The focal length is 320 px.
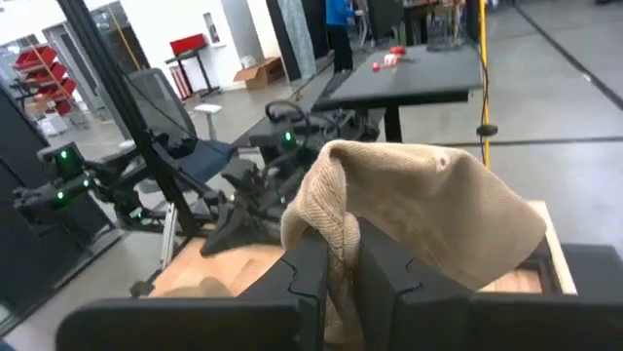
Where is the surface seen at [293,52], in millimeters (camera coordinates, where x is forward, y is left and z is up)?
(5501, 263, 2197)

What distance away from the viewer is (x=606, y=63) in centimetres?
316.0

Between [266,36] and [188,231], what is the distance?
5.67m

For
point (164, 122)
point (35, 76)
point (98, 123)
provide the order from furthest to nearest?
point (98, 123) → point (35, 76) → point (164, 122)

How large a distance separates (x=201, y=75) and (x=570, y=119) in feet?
17.82

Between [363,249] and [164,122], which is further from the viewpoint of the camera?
[164,122]

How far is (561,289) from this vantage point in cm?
44.1

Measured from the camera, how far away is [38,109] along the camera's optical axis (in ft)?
16.81

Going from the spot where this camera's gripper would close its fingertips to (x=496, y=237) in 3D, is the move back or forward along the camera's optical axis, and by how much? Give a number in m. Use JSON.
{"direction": "forward", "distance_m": 0.023}

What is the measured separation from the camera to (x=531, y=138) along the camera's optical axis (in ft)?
7.74

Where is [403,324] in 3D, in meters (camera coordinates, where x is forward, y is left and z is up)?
(0.060, -0.018, -0.028)

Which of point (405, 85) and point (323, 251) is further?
point (405, 85)

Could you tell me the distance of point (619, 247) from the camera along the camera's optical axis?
1436 millimetres

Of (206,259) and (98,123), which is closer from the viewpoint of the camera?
(206,259)

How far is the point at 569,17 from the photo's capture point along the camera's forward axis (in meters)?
4.97

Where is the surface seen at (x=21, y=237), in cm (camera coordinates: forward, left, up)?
(200.8, 184.2, -38.1)

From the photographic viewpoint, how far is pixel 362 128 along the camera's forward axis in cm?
70.8

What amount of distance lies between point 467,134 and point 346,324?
2910mm

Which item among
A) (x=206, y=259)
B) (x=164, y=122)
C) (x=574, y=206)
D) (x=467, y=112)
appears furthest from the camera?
(x=467, y=112)

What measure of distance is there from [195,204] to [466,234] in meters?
0.76

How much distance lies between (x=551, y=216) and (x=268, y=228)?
1.85m

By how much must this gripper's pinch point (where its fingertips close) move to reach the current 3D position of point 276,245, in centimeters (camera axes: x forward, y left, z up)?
(58.3, 8.0, -12.8)

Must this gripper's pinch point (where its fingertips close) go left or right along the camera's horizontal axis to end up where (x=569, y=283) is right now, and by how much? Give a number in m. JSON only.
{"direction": "right", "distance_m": 0.368}

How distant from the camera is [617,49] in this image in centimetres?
341.4

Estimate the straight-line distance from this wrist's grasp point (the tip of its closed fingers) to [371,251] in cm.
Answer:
3.0

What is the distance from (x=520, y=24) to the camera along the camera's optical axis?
5.21 meters

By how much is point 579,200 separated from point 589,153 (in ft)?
1.82
